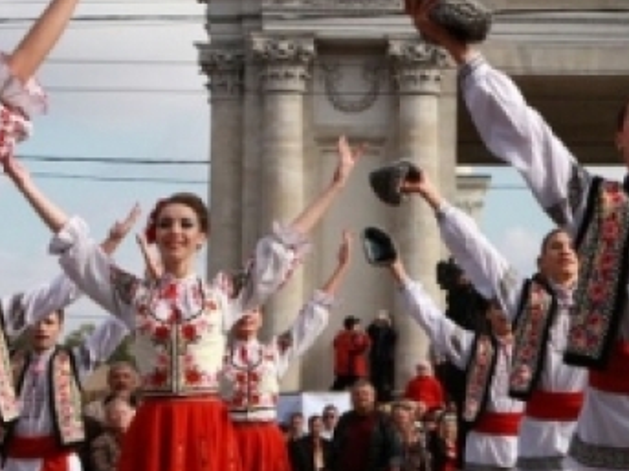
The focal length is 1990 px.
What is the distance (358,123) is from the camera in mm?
34621

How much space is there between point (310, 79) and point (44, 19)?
29270 millimetres

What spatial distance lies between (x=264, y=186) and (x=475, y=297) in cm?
1702

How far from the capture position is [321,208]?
913cm

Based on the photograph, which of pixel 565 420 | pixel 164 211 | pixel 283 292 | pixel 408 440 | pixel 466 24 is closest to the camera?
pixel 466 24

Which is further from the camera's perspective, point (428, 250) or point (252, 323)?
point (428, 250)

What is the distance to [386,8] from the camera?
34.0 meters

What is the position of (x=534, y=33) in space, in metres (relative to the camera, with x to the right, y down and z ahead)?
(3.82, -3.50, 34.48)

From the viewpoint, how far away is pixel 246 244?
34614 millimetres

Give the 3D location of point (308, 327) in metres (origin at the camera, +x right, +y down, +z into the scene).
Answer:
(-0.03, 0.52, 11.29)

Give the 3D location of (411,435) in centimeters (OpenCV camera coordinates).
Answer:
(91, 187, 1855)

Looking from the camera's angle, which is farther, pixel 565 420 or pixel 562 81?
pixel 562 81

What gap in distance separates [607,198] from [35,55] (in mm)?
2018

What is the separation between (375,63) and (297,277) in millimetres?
4015

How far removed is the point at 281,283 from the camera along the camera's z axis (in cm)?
923

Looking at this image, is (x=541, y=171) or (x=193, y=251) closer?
(x=541, y=171)

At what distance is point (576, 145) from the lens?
43.5 meters

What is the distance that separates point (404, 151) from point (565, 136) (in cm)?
959

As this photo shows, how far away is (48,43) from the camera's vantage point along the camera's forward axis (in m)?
5.11

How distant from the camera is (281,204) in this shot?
33.7 metres

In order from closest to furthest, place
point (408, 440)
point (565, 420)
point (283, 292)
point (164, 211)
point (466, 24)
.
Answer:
point (466, 24) → point (164, 211) → point (565, 420) → point (408, 440) → point (283, 292)

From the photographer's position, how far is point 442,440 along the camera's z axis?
19.1 metres

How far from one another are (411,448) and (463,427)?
6.04m
